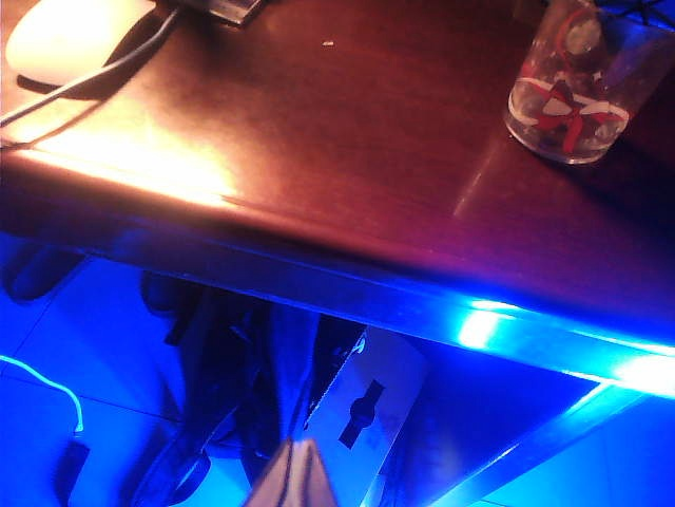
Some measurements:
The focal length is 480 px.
the cup at pixel (x=596, y=60) depth along approach from the jaw tips - 21.3 centimetres
Cam view up-or-down from the gripper axis for the mouse at pixel (x=64, y=39) - up
tool tip to the mouse at pixel (x=64, y=39) along axis - 24.7 centimetres
TCP lateral offset to the mouse at pixel (x=64, y=39) - left by 16.1 centimetres
TCP centering move for the cup at pixel (x=596, y=60) - right by 14.1 centimetres, up by 4.5 centimetres
